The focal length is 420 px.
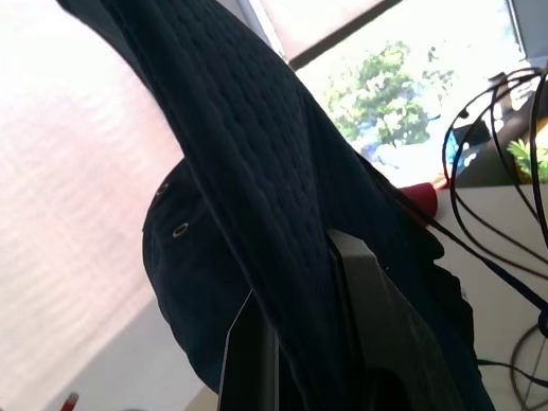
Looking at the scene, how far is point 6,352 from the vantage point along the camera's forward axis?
2.241 feet

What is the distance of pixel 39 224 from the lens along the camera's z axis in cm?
72.7

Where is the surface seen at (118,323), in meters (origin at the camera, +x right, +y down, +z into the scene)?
(-0.299, 0.228, 0.798)

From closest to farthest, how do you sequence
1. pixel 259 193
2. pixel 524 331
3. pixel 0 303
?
pixel 259 193 < pixel 524 331 < pixel 0 303

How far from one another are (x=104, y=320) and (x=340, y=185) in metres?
0.768

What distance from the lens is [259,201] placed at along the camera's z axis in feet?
0.213

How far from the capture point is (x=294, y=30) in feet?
4.190

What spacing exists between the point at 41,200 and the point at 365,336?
789 mm

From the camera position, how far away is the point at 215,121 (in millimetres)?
66

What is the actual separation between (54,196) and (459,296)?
2.442 feet

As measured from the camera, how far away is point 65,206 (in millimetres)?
754

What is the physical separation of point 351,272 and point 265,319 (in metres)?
0.017

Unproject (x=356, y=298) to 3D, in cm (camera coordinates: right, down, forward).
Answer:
(1.4, 1.6, 7.0)

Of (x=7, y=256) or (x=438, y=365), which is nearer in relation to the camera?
(x=438, y=365)

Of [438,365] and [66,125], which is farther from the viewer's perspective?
[66,125]

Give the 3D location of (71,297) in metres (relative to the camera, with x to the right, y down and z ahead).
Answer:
(-0.367, 0.167, 0.751)

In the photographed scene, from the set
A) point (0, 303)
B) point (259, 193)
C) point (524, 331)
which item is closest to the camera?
point (259, 193)

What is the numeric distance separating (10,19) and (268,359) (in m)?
0.856

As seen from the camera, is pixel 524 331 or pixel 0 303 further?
pixel 0 303

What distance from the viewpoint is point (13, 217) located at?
2.301 ft

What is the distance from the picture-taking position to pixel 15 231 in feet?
2.304

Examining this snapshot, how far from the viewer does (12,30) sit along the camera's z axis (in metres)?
0.711
